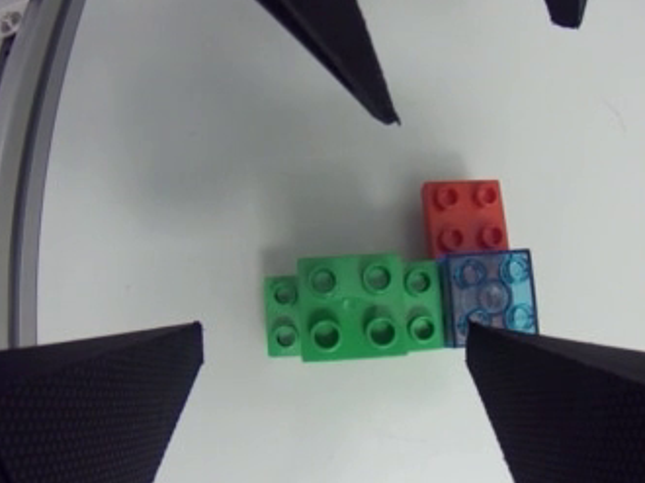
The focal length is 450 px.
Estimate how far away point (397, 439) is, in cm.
17.3
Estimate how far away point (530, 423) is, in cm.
7.6
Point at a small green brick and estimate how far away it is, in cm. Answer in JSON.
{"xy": [282, 298], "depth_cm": 16.7}
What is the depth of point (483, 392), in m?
0.100
